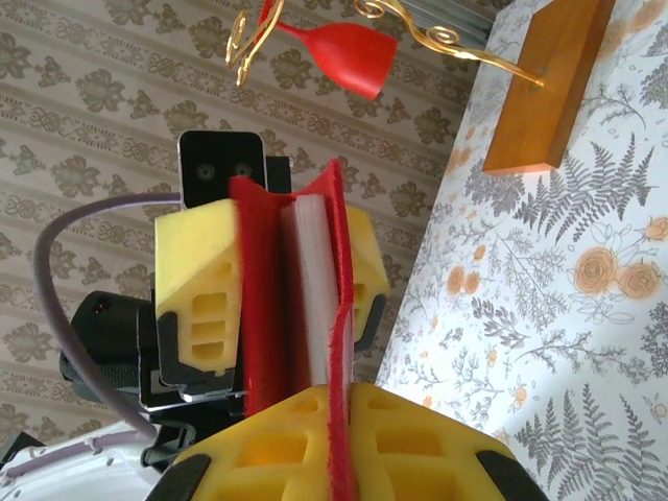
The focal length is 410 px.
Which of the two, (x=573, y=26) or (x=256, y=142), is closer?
(x=256, y=142)

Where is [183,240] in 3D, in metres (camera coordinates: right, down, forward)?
(-0.046, -0.003, 0.122)

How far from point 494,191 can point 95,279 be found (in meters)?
0.63

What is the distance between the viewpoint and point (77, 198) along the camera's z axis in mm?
650

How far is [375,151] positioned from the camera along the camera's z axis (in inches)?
28.91

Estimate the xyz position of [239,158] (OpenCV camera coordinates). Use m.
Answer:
(-0.050, -0.047, 0.207)

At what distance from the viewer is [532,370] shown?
0.37 meters

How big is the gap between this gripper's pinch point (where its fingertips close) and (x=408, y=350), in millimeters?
545

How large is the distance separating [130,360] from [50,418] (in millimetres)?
623

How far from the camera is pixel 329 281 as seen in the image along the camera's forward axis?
115mm

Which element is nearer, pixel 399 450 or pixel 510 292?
pixel 399 450

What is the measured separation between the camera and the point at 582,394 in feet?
1.03

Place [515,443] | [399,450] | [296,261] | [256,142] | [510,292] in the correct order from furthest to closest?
1. [510,292]
2. [515,443]
3. [256,142]
4. [296,261]
5. [399,450]

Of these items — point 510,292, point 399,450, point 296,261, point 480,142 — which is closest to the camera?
point 399,450

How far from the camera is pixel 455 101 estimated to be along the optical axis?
752 mm

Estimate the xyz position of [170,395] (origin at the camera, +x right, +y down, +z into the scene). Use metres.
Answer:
(-0.070, 0.061, 0.170)

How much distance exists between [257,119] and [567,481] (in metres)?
0.63

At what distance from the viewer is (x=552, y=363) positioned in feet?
1.15

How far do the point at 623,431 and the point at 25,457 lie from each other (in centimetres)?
46.6

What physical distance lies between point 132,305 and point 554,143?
408 millimetres

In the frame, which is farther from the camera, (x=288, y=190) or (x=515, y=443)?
(x=515, y=443)

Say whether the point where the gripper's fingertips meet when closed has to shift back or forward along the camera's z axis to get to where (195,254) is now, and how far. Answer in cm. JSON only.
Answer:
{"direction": "forward", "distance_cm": 2.5}

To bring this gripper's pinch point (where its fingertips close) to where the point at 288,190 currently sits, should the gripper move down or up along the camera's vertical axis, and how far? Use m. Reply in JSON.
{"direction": "up", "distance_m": 0.068}

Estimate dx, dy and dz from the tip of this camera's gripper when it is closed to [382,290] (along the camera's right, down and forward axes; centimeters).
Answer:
(1.5, -2.1, 5.0)

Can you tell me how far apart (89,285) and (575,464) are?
70.0 cm

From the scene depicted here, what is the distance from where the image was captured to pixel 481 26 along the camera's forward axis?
70.2 cm

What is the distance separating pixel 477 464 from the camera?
5.9 cm
